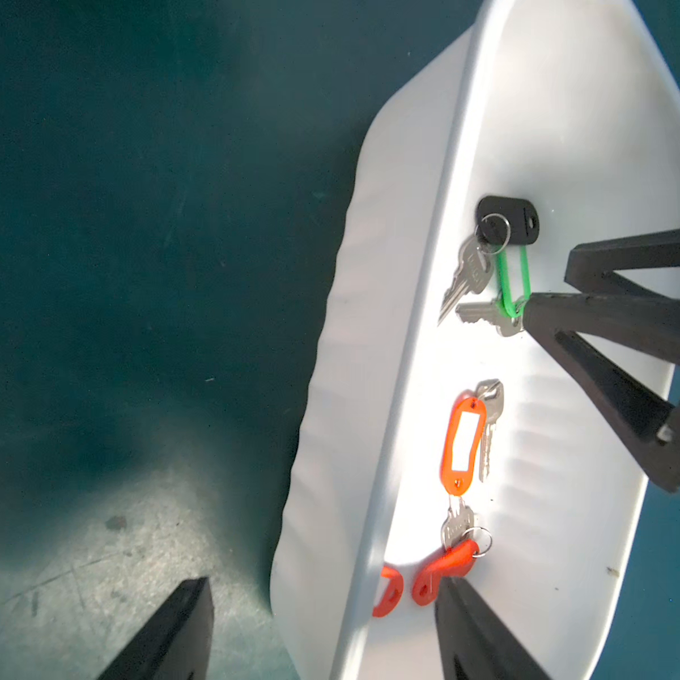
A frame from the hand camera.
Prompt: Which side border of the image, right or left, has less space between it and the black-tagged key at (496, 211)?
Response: right

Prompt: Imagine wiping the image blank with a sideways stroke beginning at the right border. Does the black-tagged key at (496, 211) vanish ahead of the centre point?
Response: yes

